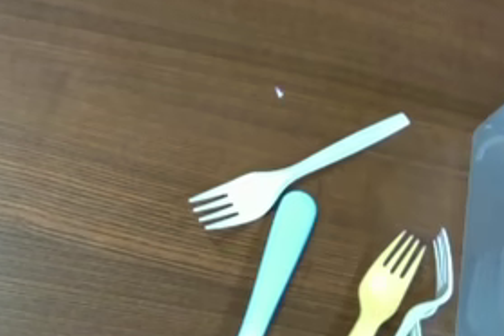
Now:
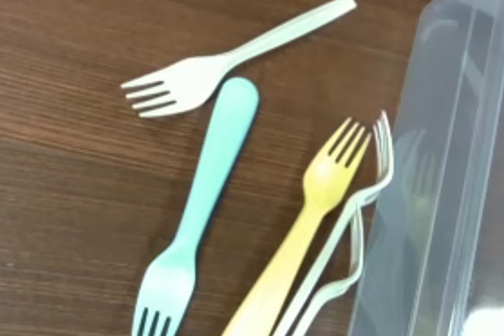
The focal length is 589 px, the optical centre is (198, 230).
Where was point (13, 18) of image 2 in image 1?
[93, 136]
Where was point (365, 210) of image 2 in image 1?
[429, 323]
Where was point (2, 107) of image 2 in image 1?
[80, 216]
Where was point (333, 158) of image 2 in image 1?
[388, 268]
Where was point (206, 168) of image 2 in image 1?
[266, 277]
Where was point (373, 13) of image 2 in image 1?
[425, 130]
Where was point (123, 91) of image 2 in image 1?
[191, 204]
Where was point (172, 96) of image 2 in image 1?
[235, 208]
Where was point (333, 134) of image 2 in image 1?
[388, 245]
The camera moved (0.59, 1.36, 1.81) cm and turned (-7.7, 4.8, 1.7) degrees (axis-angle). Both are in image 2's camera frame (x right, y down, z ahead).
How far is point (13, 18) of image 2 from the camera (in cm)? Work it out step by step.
Match in image 1: (93, 136)
Lens distortion: small
With the camera's turn undone = (93, 136) rotated by (7.7, -4.8, -1.7) degrees = (33, 54)
Disparity in y = 54 - 18 = 36 px
Pixels from centre = 54 - 230 = -176 px
Depth = (focal length * move down - pixels from centre * move ahead) / disparity = (589 * 1.36 - (-176) * 1.81) / 36 = (801.04 - (-318.56)) / 36 = 1119.6 / 36 = 31.1 cm
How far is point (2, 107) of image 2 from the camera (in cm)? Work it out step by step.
Match in image 1: (80, 216)
Lens distortion: small
With the camera's turn undone = (80, 216) rotated by (7.7, -4.8, -1.7) degrees = (24, 139)
Disparity in y = 139 - 107 = 32 px
Pixels from centre = 139 - 230 = -91 px
Depth = (focal length * move down - pixels from centre * move ahead) / disparity = (589 * 1.36 - (-91) * 1.81) / 32 = (801.04 - (-164.71)) / 32 = 965.75 / 32 = 30.2 cm
